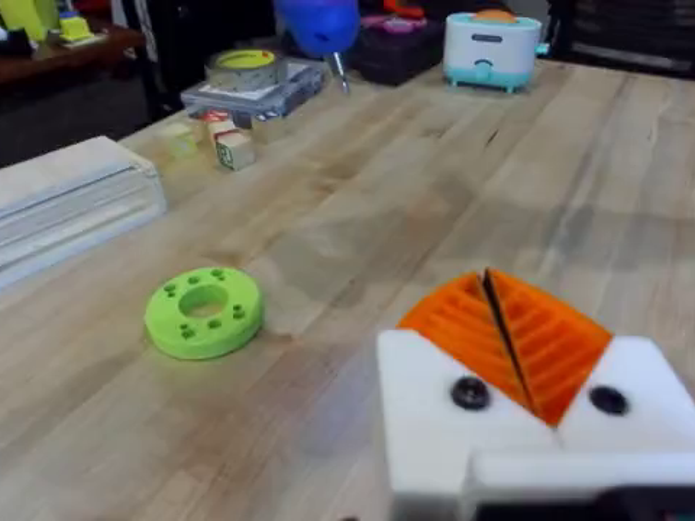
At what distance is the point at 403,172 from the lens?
1.958ft

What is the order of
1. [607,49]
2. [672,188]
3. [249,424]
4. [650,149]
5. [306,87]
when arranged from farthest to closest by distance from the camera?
[607,49] → [306,87] → [650,149] → [672,188] → [249,424]

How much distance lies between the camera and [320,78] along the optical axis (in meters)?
0.796

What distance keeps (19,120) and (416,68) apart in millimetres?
2924

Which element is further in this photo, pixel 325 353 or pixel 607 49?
pixel 607 49

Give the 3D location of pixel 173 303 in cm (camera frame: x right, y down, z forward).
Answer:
(-13.4, 3.3, 40.6)

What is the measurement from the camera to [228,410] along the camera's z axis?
350mm

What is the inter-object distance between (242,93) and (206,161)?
5.18 inches

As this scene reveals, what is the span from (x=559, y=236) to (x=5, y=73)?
1318 millimetres

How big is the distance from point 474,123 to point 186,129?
368 mm

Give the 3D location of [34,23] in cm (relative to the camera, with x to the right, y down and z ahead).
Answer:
(-80.8, -61.0, 137.8)

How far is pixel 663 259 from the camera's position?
0.459 m

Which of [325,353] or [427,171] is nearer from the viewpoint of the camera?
[325,353]

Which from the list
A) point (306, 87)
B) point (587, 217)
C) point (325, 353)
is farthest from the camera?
point (306, 87)

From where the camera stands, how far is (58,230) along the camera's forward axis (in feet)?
1.624

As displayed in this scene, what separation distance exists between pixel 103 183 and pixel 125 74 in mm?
3474

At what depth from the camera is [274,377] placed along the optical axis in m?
0.371

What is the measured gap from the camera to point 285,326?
1.344 feet

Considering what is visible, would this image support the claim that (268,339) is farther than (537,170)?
No

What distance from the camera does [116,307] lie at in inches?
17.05

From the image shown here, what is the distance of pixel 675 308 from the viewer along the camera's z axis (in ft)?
1.349

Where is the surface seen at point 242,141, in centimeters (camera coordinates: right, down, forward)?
(-11.9, -13.6, 60.3)

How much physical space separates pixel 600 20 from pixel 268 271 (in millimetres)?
1542
